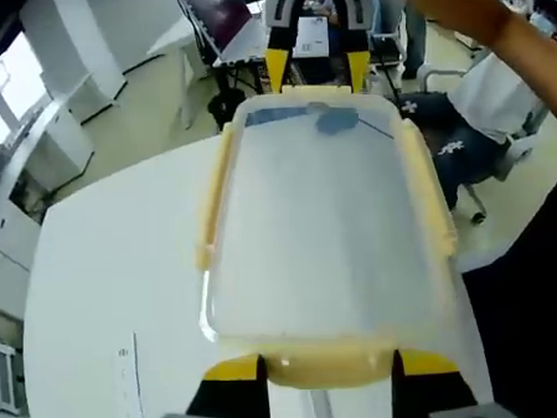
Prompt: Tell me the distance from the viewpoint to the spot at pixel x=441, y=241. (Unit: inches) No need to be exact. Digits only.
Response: 5

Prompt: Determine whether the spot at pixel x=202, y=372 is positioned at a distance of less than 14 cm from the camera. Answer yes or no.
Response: no

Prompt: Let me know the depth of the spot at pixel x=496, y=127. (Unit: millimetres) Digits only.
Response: 712

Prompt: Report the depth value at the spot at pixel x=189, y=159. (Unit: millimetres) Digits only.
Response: 623

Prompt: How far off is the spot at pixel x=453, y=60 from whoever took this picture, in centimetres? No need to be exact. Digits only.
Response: 206

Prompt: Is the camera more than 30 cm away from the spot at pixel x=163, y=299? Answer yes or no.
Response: yes

